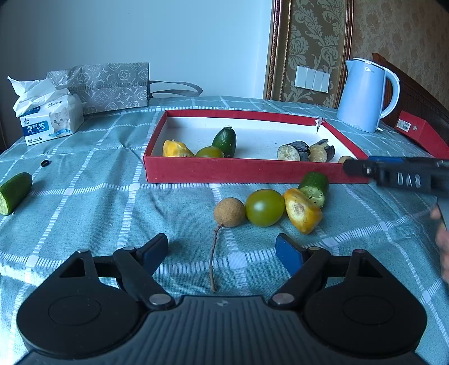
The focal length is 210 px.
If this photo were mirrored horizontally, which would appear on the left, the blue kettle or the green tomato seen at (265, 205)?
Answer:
the blue kettle
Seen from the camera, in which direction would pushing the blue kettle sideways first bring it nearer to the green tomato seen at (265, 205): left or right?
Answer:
left
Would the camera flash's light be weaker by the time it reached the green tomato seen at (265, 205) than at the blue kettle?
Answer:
no
